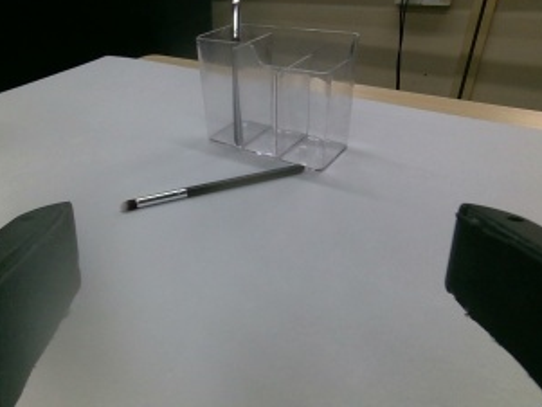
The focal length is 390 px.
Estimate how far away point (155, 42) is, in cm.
124.0
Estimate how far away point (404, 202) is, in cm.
28.8
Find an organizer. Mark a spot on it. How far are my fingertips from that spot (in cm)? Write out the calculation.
Where the fingertips would meet: pixel (257, 212), depth ≈ 11.2 cm
Organizer: pixel (276, 74), depth ≈ 30.7 cm
Forward = object depth - fingertip depth = 30.7 - 11.2 = 19.5 cm
Right of the fingertips ≈ 3.0 cm
Down from the fingertips ≈ -9.7 cm
Distance = √(forward² + right² + down²) = √(19.5² + 3.0² + (-9.7)²) = 22.0 cm
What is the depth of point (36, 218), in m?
0.079
